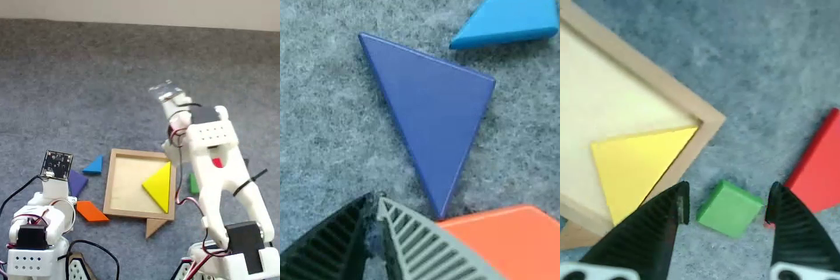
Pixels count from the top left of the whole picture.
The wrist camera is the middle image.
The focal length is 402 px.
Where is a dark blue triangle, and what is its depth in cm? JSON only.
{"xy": [430, 114], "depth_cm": 12.6}
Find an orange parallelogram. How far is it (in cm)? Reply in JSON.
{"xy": [541, 262], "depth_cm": 11.9}
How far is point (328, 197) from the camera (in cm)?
13.7
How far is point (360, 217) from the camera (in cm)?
11.7
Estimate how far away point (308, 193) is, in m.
0.138
